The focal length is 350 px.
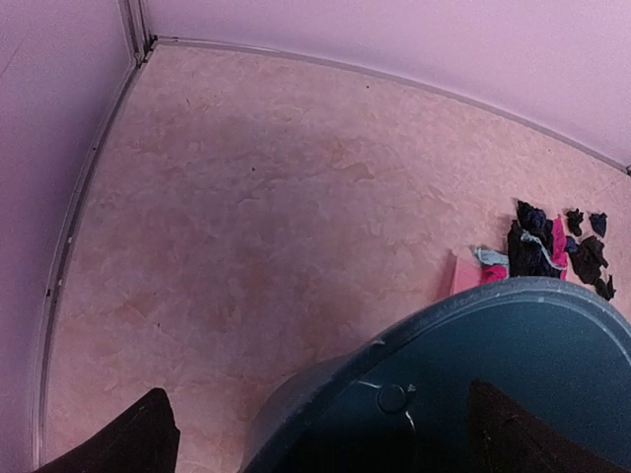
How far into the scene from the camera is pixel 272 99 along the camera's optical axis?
45.9 cm

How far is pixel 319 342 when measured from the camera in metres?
0.358

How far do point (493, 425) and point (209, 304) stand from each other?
12.45 inches

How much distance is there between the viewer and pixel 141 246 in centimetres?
35.3

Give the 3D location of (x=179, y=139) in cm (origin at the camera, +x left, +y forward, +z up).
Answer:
(17.4, 40.9, 12.4)

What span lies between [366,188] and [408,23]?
0.270 meters

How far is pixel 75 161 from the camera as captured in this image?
1.268 ft

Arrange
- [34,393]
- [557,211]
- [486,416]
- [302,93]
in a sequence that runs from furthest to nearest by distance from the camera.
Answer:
[557,211] → [302,93] → [34,393] → [486,416]

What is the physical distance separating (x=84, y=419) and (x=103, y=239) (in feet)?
0.660

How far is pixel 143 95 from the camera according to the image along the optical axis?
0.422 metres

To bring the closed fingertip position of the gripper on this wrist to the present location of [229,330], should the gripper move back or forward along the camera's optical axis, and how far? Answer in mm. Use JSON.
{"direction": "forward", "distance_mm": 249}

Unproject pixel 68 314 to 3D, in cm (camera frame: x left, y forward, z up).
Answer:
(27.1, 30.8, -8.5)

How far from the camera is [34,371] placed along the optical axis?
0.292 meters

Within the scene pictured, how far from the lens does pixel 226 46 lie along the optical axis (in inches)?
18.85

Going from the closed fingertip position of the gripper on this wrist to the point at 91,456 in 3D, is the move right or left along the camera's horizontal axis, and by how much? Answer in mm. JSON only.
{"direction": "left", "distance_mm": 51}

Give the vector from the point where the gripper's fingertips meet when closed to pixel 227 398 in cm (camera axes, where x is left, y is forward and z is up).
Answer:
(9.1, 22.4, -11.2)

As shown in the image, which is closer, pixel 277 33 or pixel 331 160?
pixel 331 160

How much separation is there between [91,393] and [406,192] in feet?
1.474

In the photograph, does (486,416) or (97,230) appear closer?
(486,416)

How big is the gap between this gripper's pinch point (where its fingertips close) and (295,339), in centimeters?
26.7

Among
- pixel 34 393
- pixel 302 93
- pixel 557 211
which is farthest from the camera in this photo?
pixel 557 211

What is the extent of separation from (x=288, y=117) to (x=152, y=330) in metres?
0.317

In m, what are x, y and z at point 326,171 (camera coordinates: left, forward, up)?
(-0.013, 0.434, 0.082)

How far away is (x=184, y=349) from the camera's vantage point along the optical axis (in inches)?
12.86

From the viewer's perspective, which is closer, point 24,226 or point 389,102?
point 24,226

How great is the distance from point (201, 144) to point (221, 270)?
166 mm

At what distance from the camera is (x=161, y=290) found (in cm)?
34.2
